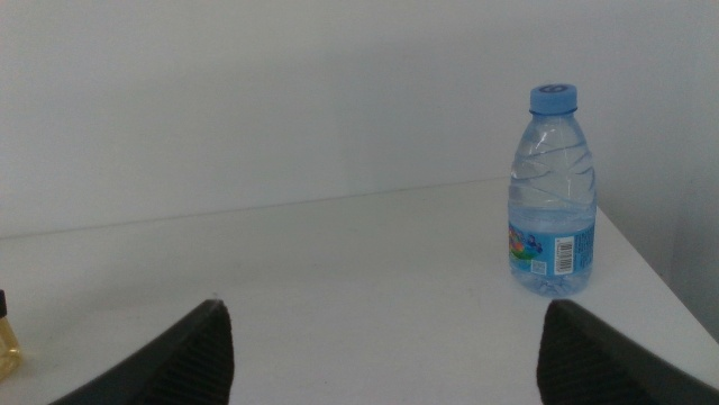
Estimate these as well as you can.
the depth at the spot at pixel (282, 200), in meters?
about 0.669 m
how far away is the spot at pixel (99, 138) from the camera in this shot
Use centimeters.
about 64.0 cm
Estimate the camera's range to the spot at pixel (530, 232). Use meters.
about 0.393 m
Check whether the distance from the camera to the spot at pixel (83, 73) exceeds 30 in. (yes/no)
no
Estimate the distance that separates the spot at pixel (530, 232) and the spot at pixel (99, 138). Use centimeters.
about 53.0 cm
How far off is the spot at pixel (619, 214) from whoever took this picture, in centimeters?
about 65.8 cm
